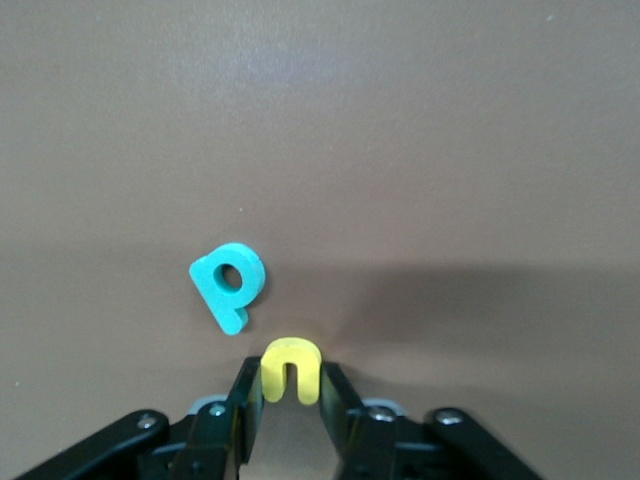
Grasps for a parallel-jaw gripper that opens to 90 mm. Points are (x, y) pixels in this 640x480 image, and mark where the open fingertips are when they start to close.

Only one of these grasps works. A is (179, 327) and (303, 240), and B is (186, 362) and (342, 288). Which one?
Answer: A

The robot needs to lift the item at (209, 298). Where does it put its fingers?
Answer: [[189, 309], [290, 258]]

